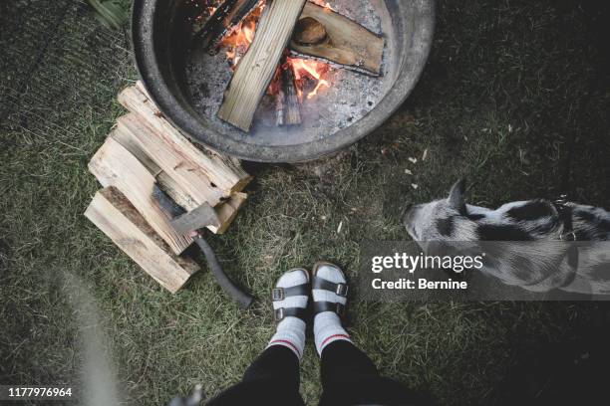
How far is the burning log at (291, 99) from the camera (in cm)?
235.7
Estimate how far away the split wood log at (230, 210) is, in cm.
263.9
